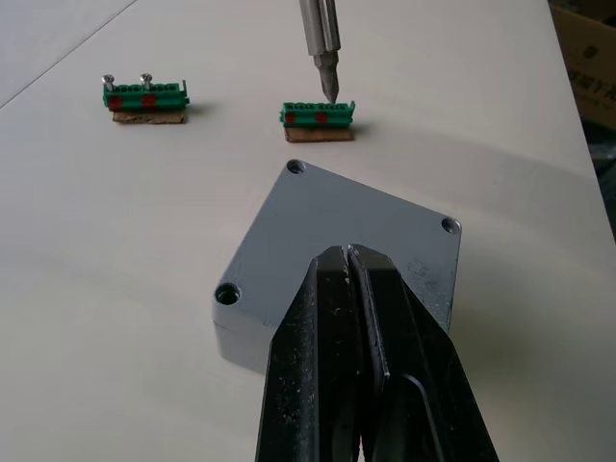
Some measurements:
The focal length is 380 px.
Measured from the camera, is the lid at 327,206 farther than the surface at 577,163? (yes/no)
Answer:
No.
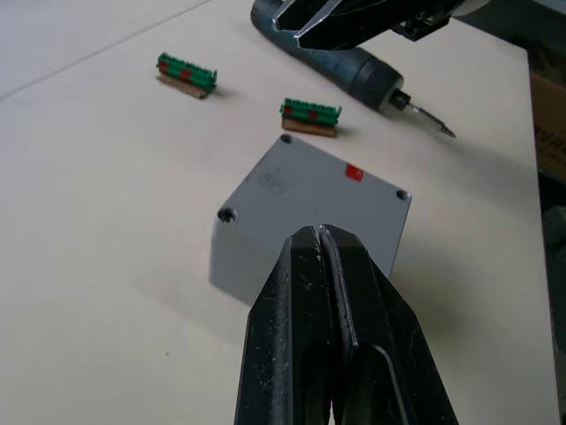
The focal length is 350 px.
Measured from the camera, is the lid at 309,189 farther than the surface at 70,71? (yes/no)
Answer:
No.
